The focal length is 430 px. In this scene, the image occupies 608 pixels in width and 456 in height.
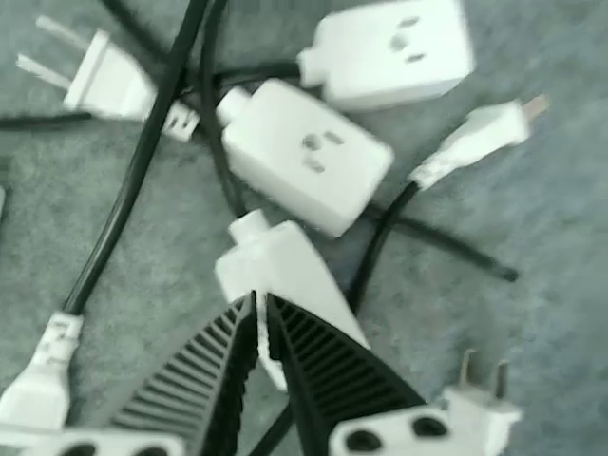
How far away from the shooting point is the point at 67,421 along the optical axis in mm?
141

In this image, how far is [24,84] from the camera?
143mm

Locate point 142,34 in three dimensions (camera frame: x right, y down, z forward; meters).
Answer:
(-0.054, -0.065, 0.144)

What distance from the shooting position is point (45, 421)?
0.129m

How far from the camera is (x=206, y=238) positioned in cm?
15.0

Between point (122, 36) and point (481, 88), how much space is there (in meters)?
0.134

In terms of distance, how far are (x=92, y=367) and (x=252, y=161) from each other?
8.6cm

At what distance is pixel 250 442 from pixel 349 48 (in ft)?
0.449

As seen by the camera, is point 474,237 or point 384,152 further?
point 474,237

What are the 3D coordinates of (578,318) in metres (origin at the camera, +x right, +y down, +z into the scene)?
(0.109, 0.036, 0.169)

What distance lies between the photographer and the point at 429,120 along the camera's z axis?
16.4 cm

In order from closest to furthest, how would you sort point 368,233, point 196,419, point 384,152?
1. point 196,419
2. point 384,152
3. point 368,233

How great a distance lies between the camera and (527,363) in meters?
0.165

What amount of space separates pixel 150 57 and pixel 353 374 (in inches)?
4.90

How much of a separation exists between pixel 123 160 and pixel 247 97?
4.8 cm

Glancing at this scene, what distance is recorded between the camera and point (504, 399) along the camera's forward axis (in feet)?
0.490

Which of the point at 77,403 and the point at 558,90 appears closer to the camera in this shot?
the point at 77,403

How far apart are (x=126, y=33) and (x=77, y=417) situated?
0.427 ft

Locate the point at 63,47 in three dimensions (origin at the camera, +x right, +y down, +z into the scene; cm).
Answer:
(-8.1, -6.2, 14.6)

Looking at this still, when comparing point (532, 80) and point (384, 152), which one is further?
point (532, 80)

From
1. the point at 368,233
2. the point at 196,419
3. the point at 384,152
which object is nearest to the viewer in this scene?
the point at 196,419

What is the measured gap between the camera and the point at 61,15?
14.6 centimetres

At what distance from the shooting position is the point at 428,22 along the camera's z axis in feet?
0.472
